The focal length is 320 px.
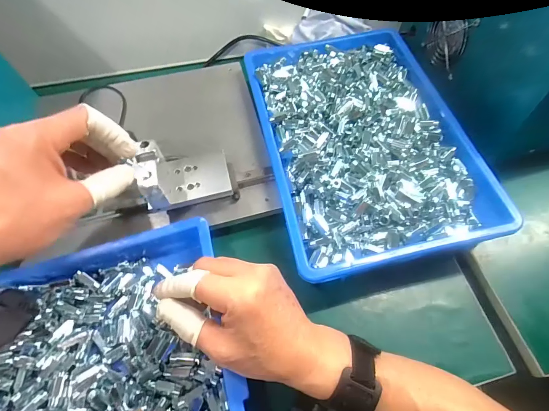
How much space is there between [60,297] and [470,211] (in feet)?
1.519

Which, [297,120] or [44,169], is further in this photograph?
[297,120]

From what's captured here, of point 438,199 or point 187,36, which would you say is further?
point 187,36

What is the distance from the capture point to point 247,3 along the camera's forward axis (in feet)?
1.911

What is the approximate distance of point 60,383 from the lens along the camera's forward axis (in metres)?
0.316

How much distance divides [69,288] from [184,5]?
48.6 centimetres

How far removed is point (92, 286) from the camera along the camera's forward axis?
14.47 inches

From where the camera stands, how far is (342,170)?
0.381m

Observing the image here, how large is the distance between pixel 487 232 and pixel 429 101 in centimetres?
20.0

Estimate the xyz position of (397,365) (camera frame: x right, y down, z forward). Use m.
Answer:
(0.105, 0.137, 0.265)

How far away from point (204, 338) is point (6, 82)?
0.445 metres

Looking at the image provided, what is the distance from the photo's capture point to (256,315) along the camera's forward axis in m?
0.239

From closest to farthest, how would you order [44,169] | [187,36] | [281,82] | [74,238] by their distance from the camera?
[44,169] < [74,238] < [281,82] < [187,36]

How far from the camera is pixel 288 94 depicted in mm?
442

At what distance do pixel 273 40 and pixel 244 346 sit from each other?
0.485 meters

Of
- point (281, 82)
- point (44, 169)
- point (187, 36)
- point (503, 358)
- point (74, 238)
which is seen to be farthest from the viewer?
point (187, 36)

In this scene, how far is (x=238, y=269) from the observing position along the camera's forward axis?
0.267m

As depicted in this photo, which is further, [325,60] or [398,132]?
[325,60]

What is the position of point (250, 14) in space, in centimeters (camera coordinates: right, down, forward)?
(-4.1, -35.3, 59.5)

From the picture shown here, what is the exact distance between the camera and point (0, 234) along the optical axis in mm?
209

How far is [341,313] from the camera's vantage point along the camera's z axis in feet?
1.153

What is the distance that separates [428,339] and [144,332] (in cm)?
29.3

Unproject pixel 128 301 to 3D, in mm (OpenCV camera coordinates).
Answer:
(-155, 104, 360)
